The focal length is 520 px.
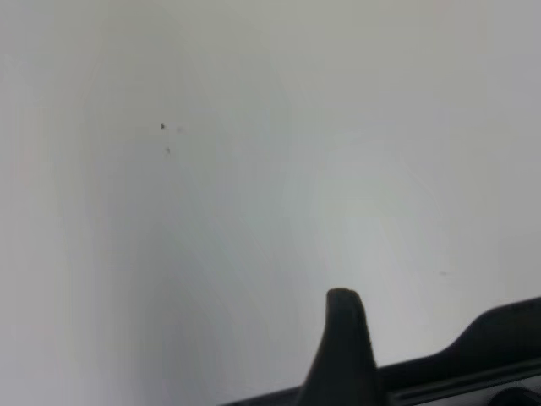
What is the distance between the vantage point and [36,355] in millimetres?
438

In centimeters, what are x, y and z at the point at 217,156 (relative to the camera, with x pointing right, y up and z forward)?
(-5.2, 4.6, 45.5)

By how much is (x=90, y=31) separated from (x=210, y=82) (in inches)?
4.62

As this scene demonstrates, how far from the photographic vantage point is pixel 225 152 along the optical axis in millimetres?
455

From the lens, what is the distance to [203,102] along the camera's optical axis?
1.510ft

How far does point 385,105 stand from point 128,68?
0.230 metres

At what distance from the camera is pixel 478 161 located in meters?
0.449

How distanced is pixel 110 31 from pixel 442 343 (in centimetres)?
39.6

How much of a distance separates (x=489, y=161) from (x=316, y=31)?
18.9 centimetres

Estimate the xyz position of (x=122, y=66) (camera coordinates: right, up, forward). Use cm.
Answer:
(-13.7, 12.8, 46.5)

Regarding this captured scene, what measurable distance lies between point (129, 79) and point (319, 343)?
284 mm

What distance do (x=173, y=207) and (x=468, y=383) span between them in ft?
0.940

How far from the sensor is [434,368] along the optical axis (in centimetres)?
42.9

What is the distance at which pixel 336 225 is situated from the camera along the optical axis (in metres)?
0.445

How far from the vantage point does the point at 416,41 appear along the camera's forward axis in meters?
0.463

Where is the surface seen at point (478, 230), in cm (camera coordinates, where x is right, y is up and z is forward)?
(17.2, -1.8, 44.2)

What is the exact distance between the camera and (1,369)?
43.8 cm

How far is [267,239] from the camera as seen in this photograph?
17.52 inches
